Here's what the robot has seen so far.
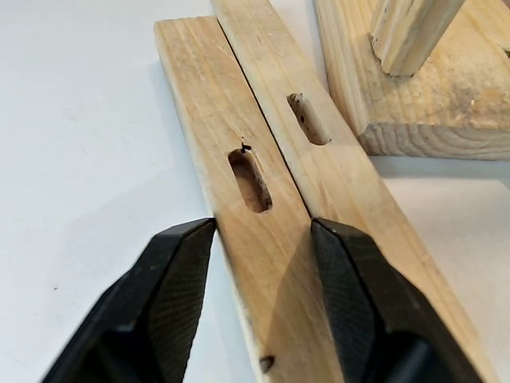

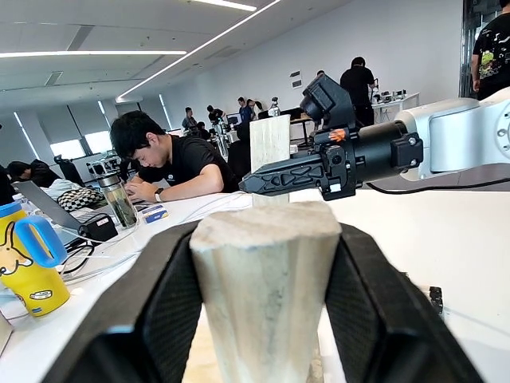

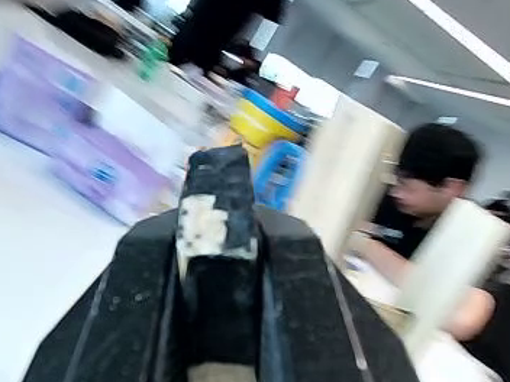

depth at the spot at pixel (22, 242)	36.5 cm.
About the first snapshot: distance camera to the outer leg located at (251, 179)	10.3 cm.
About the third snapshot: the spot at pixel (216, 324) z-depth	7.0 cm.
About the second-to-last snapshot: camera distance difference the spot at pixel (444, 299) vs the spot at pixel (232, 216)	19.8 cm.
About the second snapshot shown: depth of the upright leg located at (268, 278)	7.2 cm.
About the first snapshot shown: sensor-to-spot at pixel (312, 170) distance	10.1 cm.
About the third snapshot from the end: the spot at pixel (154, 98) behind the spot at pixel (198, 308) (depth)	5.9 cm.
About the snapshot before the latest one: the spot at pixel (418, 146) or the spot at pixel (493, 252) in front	The spot at pixel (418, 146).
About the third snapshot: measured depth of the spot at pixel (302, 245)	7.4 cm.
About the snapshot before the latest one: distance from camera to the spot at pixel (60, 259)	41.3 cm.
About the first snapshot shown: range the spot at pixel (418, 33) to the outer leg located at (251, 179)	9.5 cm.
